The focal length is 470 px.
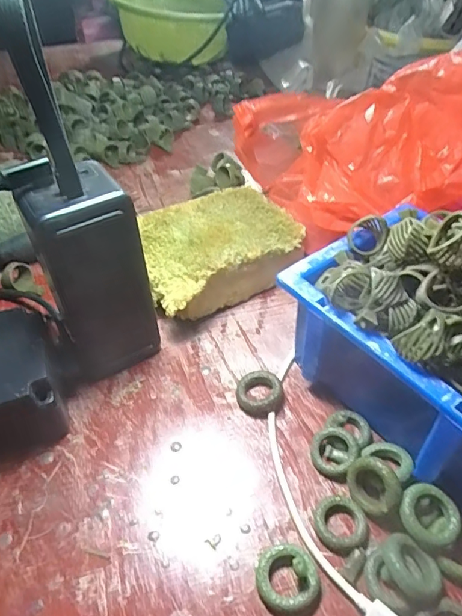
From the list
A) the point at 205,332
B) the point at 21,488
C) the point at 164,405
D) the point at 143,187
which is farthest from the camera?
the point at 143,187

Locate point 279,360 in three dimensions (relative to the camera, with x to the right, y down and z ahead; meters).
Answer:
(0.035, 0.038, 0.339)

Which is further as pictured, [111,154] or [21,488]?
[111,154]

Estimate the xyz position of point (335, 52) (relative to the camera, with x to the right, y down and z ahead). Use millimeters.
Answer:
(150, -368, 682)

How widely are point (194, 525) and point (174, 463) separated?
39 millimetres

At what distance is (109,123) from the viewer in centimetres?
57.1

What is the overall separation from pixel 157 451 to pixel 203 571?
0.075 meters

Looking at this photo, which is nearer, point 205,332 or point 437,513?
point 437,513

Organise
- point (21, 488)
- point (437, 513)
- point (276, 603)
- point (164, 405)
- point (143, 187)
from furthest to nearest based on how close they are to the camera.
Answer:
point (143, 187) > point (164, 405) > point (21, 488) > point (437, 513) > point (276, 603)

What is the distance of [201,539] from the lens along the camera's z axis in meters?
0.252

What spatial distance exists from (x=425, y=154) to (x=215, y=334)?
19.9cm

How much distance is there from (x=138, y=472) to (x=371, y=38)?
2.040 ft

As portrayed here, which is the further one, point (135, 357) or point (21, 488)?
point (135, 357)

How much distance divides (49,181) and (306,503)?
0.227 metres

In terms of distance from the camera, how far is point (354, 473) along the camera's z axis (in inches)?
10.22

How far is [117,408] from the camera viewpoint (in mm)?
312

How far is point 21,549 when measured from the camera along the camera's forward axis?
25.1 centimetres

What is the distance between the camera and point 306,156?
36.1cm

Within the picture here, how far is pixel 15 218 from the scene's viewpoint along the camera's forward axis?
40.6 cm

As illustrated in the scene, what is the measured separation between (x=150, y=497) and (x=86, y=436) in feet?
0.197

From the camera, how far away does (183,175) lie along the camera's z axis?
54.1 cm

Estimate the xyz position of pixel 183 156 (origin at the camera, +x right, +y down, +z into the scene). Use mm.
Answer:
(-59, -186, 580)

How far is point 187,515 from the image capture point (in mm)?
261
